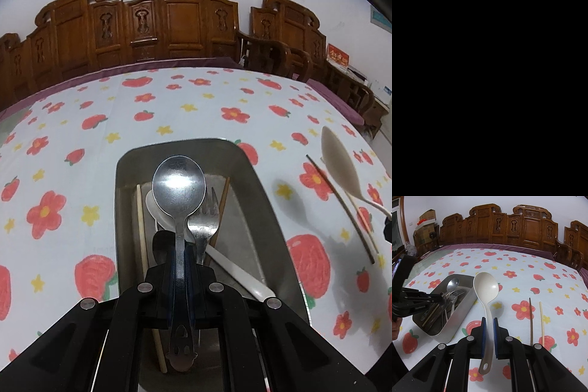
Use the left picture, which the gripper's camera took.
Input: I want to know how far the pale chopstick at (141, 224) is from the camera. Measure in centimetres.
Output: 18.0 cm from the camera.
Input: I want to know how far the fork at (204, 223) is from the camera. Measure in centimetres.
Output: 14.8 cm from the camera.
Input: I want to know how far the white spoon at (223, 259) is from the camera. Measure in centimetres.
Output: 15.9 cm from the camera.
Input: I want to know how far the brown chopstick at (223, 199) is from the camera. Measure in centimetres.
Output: 20.2 cm from the camera.
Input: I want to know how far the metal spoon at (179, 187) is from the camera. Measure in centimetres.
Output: 14.2 cm from the camera.
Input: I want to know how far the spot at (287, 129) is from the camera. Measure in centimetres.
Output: 30.8 cm from the camera.
